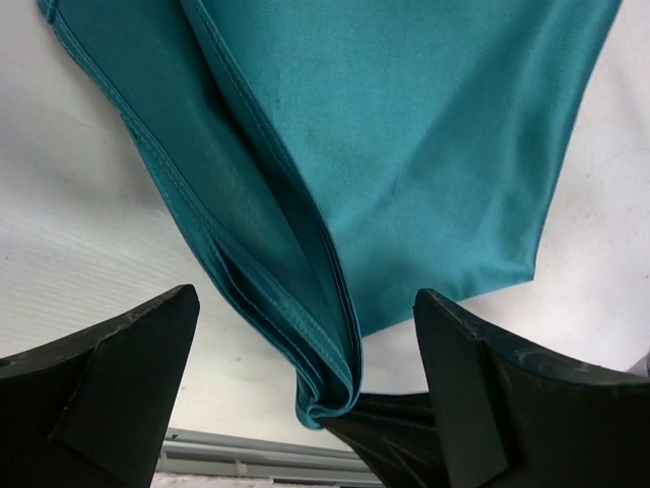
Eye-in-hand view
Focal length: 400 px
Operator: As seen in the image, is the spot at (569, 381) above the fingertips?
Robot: no
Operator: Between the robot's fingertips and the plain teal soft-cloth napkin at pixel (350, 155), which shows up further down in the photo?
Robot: the robot's fingertips
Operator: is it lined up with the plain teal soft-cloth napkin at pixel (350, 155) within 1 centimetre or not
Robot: no
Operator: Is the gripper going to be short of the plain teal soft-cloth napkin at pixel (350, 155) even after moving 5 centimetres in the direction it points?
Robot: yes
